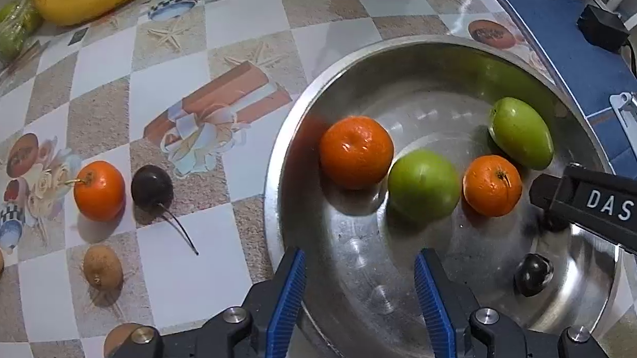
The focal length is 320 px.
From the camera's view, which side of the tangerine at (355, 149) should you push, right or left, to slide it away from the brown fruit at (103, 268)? left
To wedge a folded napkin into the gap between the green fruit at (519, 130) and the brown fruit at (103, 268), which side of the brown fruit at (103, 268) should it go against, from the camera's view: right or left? right
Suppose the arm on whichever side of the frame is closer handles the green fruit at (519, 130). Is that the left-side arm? no
